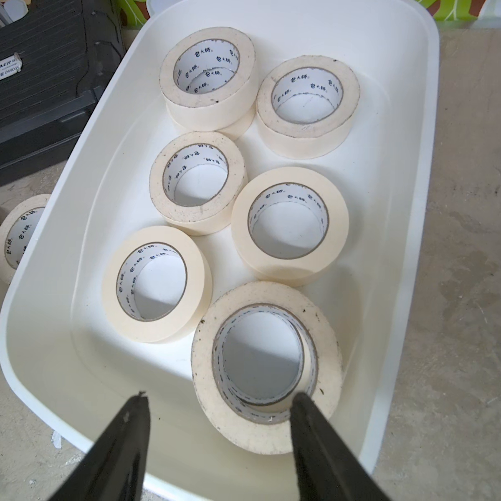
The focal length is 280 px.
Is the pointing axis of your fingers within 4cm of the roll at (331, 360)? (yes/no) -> No.
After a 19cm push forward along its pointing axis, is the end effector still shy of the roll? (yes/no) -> No.
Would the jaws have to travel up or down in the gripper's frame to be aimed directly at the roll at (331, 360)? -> Down.
